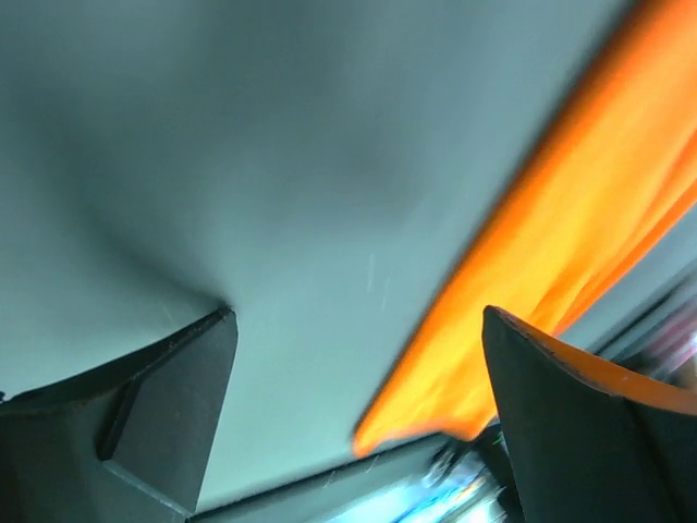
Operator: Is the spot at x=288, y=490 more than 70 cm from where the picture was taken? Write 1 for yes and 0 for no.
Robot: 0
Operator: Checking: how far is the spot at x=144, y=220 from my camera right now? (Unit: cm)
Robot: 10.9 cm
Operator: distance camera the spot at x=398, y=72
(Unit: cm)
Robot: 11.2 cm
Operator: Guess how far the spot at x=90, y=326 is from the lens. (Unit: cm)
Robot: 12.6 cm
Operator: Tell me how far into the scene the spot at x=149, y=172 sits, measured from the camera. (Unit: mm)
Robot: 101 mm
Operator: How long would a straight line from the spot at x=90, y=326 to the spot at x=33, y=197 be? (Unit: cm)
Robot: 4.9 cm
